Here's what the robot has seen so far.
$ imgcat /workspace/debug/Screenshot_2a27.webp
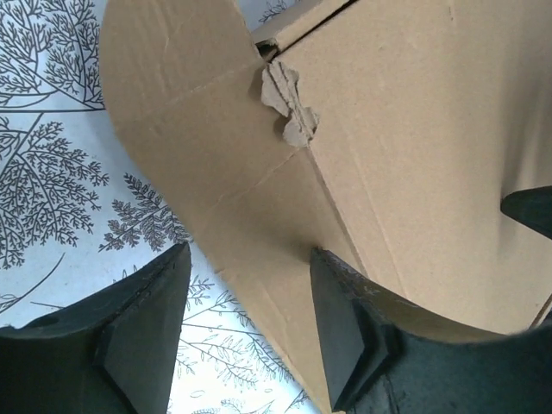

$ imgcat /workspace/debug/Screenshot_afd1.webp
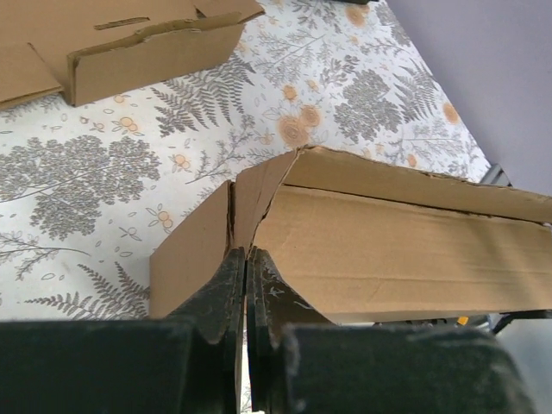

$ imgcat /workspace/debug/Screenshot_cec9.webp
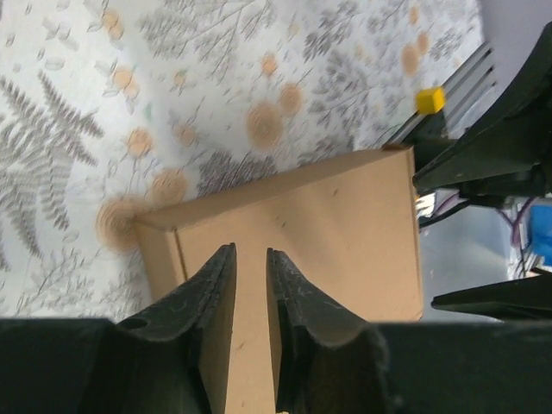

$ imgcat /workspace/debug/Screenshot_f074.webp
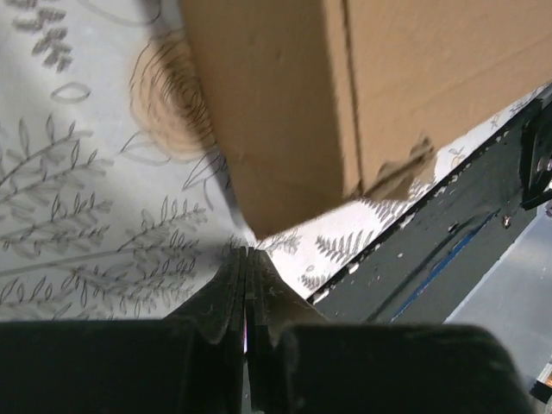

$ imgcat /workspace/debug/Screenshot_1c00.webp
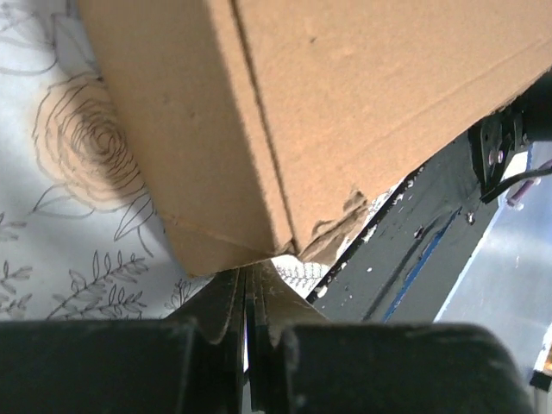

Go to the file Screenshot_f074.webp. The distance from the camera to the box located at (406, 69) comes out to 0.08 meters.
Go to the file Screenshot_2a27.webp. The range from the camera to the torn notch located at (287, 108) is 0.12 meters.
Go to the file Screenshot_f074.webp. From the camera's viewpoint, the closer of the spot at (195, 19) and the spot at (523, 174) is the spot at (195, 19).
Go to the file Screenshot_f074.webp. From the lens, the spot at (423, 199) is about 0.23 meters away.
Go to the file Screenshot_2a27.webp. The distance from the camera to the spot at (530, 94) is 0.20 meters.
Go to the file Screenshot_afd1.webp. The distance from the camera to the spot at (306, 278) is 0.18 meters.
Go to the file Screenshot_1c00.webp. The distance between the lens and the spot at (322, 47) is 0.09 meters.
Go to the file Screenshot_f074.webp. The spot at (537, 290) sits 0.45 meters from the camera.
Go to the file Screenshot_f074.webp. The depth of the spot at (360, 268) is 0.21 meters.
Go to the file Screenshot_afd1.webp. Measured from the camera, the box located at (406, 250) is 0.21 meters away.
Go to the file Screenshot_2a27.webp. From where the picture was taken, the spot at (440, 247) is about 0.19 meters away.
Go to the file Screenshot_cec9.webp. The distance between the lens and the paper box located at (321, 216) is 0.29 meters.
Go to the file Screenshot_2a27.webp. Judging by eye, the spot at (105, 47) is 0.11 meters from the camera.
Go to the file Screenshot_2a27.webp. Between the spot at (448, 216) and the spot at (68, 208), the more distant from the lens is the spot at (448, 216).
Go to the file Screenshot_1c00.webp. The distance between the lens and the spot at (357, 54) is 0.10 meters.
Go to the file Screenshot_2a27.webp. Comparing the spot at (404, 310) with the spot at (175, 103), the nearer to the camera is the spot at (404, 310).
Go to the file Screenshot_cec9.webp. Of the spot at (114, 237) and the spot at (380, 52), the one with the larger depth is the spot at (380, 52).
